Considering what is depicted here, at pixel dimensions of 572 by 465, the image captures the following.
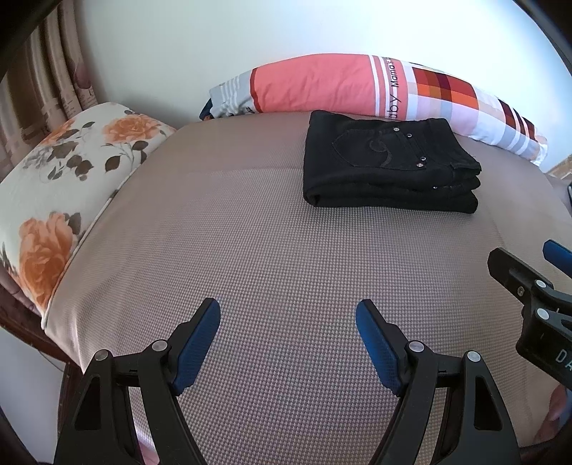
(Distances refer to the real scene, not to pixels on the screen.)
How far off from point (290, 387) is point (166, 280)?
17.2 centimetres

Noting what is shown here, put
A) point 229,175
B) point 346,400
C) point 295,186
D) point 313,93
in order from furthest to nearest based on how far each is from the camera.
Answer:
point 313,93
point 229,175
point 295,186
point 346,400

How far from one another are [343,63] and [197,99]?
45.5cm

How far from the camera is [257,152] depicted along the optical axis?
0.361 metres

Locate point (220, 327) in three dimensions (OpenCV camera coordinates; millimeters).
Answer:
(-60, 78, 183)

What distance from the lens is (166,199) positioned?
31.2 cm

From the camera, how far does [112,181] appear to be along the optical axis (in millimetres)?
352

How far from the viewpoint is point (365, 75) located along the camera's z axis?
354 millimetres

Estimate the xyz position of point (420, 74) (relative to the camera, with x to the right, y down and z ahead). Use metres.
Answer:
(0.297, -0.368, 0.310)

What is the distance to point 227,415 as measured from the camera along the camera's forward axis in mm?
133

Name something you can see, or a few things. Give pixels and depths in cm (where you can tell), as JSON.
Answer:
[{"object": "floral cushion", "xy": [64, 171]}, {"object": "curtain", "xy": [47, 72]}, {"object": "beige bed", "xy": [250, 250], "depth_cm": 23.3}]

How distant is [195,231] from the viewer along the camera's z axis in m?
0.260

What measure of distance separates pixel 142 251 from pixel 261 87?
1.453 ft

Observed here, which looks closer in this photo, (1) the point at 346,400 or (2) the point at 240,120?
(1) the point at 346,400

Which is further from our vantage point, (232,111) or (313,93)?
(232,111)

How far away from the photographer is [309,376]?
151mm

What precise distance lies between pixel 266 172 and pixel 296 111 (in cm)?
26.8

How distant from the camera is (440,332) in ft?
0.499
